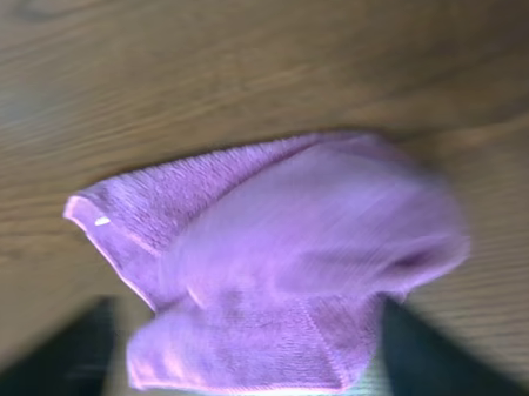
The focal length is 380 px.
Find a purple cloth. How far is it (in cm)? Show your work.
Position in the image: (261, 236)
Endpoints: (146, 301), (462, 227)
Size in the image = sqrt((462 - 146)^2 + (301 - 227)^2) = 325 px
Real size: about 22.4 cm
Depth = focal length * real size / size in the image = 380 * 22.4 / 325 = 26.2 cm
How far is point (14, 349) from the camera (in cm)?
34.6
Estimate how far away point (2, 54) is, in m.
0.385
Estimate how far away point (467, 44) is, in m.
0.229
